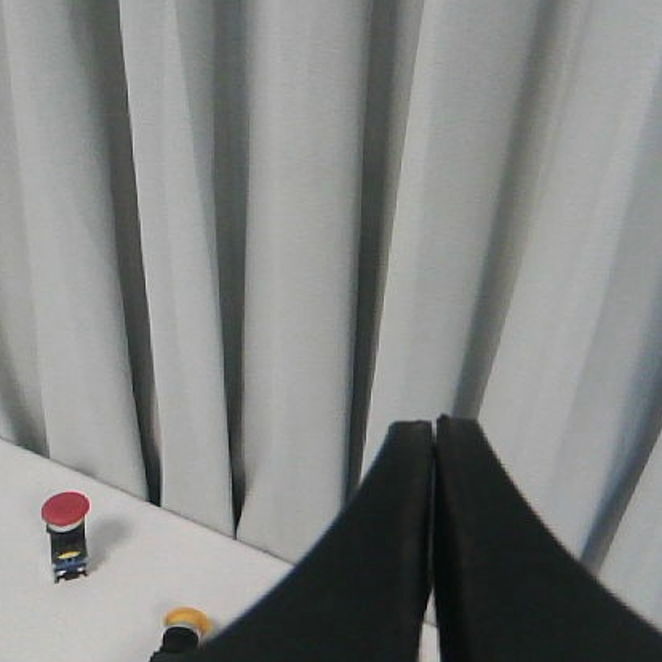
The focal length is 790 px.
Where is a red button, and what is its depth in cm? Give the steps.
Pixel: (64, 509)
Edge pixels: (42, 508), (88, 508)
Size in the image = 88 - 42 = 46 px
True size ≈ 3.8 cm
Depth = focal length · true size / size in the image = 790 · 3.8 / 46 = 65.3 cm
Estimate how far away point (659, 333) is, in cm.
54.3
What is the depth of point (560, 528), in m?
0.61
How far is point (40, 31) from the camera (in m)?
0.57
